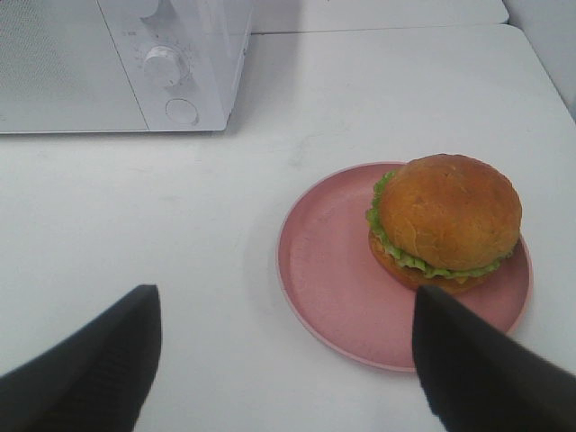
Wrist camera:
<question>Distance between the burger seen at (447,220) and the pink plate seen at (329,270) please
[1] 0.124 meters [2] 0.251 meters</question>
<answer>[1]</answer>
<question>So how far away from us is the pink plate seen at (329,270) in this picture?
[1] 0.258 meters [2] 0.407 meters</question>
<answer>[2]</answer>
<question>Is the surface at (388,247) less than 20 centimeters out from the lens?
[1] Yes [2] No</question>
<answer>[2]</answer>
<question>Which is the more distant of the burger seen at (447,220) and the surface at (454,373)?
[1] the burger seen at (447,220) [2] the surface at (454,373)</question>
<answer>[1]</answer>
